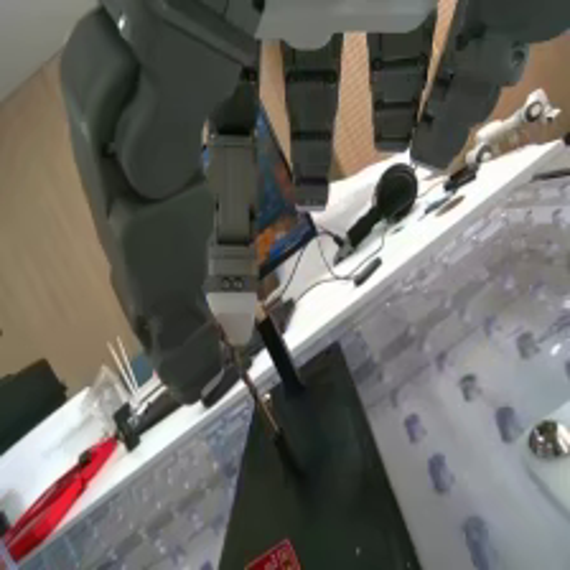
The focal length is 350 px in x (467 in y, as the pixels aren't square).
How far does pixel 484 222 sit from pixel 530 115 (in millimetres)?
2487

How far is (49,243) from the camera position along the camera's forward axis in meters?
2.718

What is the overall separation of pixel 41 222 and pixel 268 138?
101.91 inches

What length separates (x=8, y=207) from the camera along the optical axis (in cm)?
268.9

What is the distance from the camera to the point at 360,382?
0.647 feet

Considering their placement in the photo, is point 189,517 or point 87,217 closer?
point 189,517

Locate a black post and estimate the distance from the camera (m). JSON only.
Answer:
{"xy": [281, 352], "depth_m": 0.217}

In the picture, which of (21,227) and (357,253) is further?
(21,227)

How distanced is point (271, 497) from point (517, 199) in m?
0.246

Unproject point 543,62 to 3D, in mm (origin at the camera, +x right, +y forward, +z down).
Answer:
(1800, 2448, -1181)

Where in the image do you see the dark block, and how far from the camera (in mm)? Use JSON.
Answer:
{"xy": [324, 477], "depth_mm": 135}

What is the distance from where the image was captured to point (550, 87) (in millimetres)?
2462

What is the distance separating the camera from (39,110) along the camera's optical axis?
2.585 m

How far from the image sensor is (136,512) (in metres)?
0.257

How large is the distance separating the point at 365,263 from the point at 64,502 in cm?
69.3

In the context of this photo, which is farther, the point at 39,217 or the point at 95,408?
the point at 39,217

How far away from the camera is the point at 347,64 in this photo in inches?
92.22

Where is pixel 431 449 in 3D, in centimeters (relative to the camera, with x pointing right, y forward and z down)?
(5.1, 12.5, 4.5)

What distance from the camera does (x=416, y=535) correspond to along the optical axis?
103 millimetres
